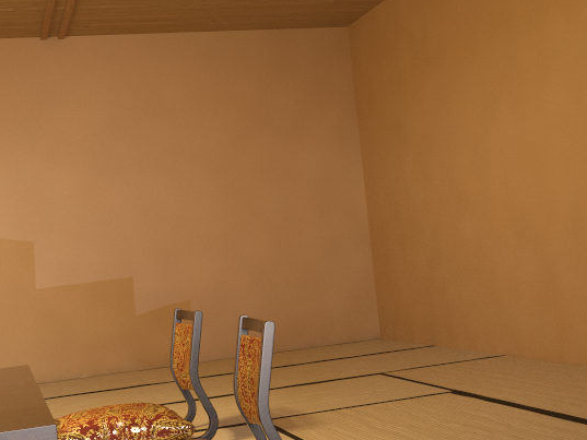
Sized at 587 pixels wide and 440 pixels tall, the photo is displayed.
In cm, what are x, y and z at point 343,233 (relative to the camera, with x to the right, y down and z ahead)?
(40, 10, 766)

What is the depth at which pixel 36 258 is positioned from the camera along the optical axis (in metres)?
6.94

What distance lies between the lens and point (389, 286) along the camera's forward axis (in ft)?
24.4

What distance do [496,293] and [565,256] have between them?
0.80 m

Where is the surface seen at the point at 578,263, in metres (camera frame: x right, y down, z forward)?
(1.47, 0.23, 5.03)

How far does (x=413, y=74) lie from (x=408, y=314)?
5.75 ft

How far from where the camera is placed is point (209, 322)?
729 centimetres

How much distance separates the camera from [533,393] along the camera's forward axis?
4371mm

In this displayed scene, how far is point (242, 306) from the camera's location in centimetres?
737

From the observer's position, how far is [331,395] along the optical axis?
4.90 meters

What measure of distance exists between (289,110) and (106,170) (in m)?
1.50

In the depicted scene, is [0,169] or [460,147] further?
[0,169]

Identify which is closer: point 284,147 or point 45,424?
point 45,424

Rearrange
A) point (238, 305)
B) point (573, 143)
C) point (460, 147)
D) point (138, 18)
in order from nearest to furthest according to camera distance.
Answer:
point (573, 143), point (460, 147), point (138, 18), point (238, 305)

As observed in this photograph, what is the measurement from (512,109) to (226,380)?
2354 millimetres

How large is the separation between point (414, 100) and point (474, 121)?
854mm

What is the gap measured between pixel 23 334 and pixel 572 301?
3.84 meters

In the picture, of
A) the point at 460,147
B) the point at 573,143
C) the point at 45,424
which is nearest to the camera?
the point at 45,424

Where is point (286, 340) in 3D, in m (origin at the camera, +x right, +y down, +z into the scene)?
(-0.05, 0.93, 7.46)

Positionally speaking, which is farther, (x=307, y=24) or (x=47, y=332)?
(x=307, y=24)

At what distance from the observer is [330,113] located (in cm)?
769

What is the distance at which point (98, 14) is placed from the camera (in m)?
6.62

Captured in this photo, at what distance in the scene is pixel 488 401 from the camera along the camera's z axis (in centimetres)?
428
